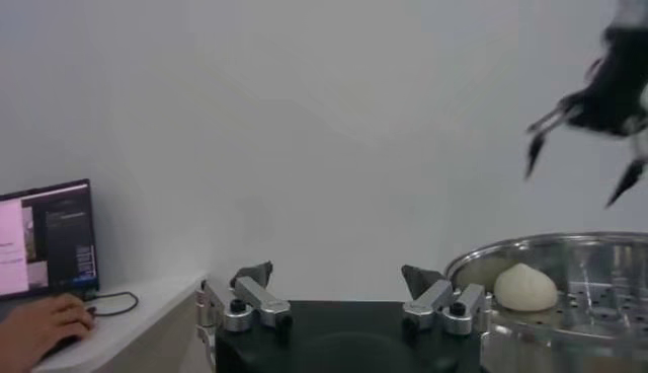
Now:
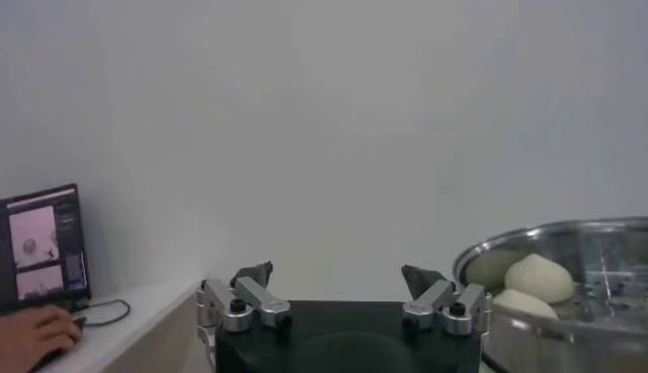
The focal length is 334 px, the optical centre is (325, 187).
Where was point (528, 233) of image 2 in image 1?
[515, 244]
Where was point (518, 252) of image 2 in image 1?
[507, 262]
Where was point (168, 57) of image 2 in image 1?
[180, 61]
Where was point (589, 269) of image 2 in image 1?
[573, 279]
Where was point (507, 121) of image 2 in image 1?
[504, 134]
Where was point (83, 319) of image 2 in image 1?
[93, 309]
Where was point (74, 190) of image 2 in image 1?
[87, 185]
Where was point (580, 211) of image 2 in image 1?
[571, 223]
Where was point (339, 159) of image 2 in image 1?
[341, 165]
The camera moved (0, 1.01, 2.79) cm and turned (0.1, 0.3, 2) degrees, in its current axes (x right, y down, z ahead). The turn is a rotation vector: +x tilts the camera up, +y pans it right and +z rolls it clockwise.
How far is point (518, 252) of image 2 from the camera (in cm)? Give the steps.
Same point in image 1: (507, 262)
Lens distortion: small
Corrected for the turn = (507, 262) rotated by (-0.1, -0.3, -2) degrees = (507, 256)
Shift in x = 507 - 518 = -11 px
Pixels from centre = 507 - 325 = 182 px
Depth = (focal length * move right - pixels from centre * move ahead) / shift = (334 * 0 - 182 * 2.79) / (-11) = (0 - 507.78) / (-11) = -507.78 / (-11) = 46.2 cm
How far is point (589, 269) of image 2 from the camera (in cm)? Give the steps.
Same point in image 1: (573, 279)
Lens distortion: small
Corrected for the turn = (573, 279) rotated by (-0.1, -0.3, -2) degrees = (573, 271)
Shift in x = 573 - 589 = -16 px
Pixels from centre = 573 - 325 = 248 px
Depth = (focal length * move right - pixels from centre * move ahead) / shift = (334 * 0 - 248 * 2.79) / (-16) = (0 - 691.92) / (-16) = -691.92 / (-16) = 43.2 cm
